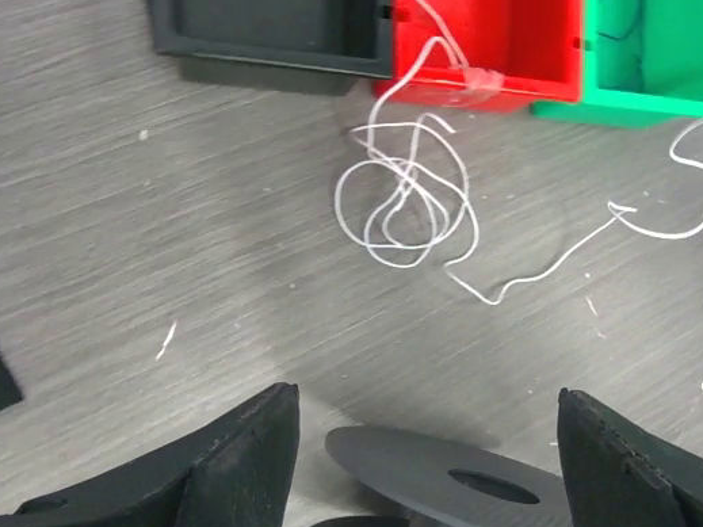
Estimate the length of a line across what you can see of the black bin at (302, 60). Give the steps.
True size ≈ 11.8 cm
Edges: (153, 44), (392, 44)
Size in pixels = 392 - 153 = 239 px
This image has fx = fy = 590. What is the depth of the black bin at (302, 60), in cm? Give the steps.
Distance = focal length × true size / size in pixels = 590 × 11.8 / 239 = 29.1 cm
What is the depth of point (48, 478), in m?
0.342
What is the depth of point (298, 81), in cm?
35.4
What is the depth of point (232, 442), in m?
0.100
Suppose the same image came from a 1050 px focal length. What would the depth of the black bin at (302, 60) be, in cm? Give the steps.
Distance = focal length × true size / size in pixels = 1050 × 11.8 / 239 = 51.8 cm
